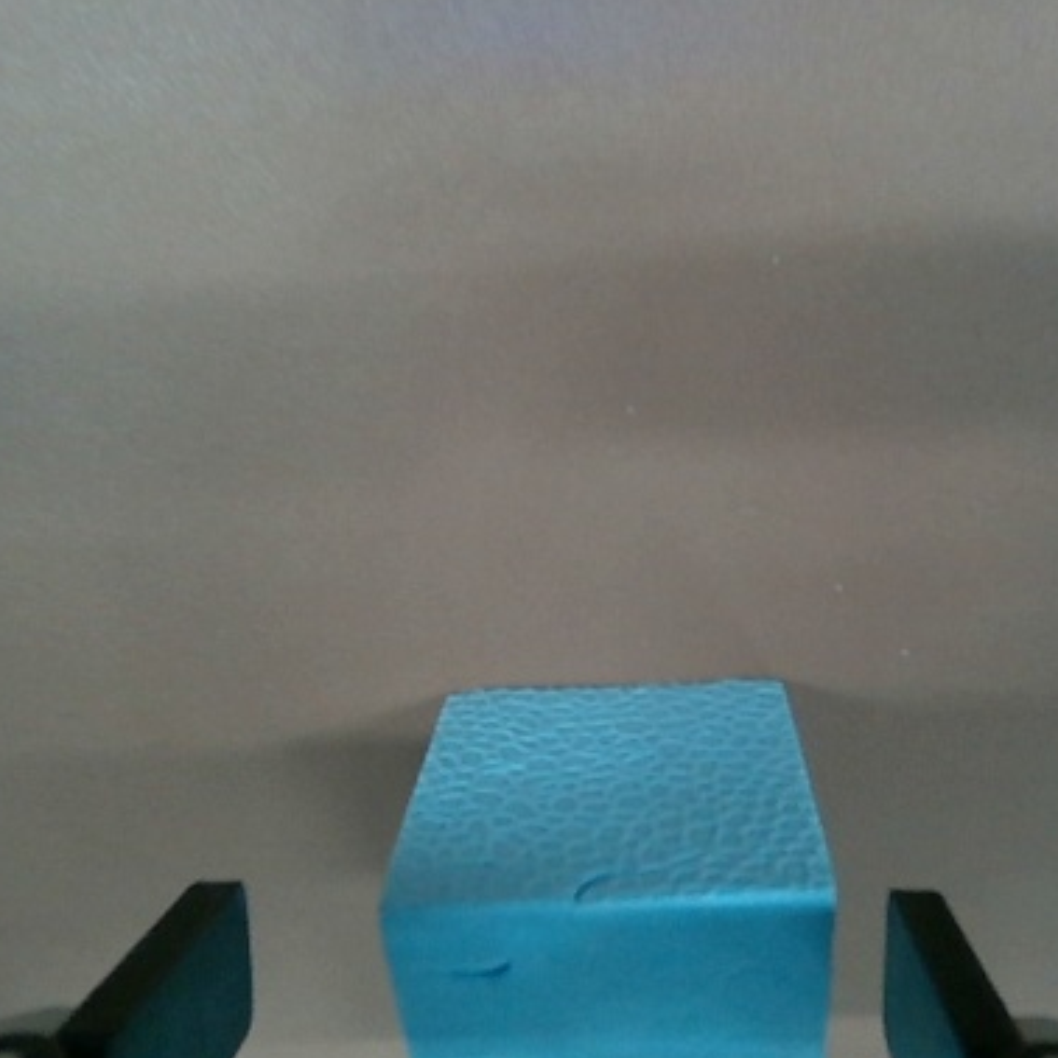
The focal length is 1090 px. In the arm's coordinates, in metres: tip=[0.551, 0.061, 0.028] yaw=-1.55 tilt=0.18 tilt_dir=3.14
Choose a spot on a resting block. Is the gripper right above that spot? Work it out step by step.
Resting block: at (605, 908)
Spot straight below the gripper: (576, 913)
Gap right in the picture ≈ 0.005 m
Gap up in the picture ≈ 0.018 m
Picture right, in the arm's axes = (cos(yaw), sin(yaw)) = (cos(-1.55), sin(-1.55)) = (0.021, -1.000)
Picture up, in the arm's axes = (-sin(yaw), cos(yaw)) = (1.000, 0.021)
Move = gap right × picture right + gap up × picture up = 0.005 × (0.021, -1.000) + 0.018 × (1.000, 0.021) = (0.018, -0.005) m
Target = tip + move = (0.551, 0.061) + (0.018, -0.005) = (0.569, 0.056) m
Distance to move = √(0.018² + (-0.005)²) = 0.019 m
Lined up (within 0.02 m)? 0.019 < 0.02, so yes
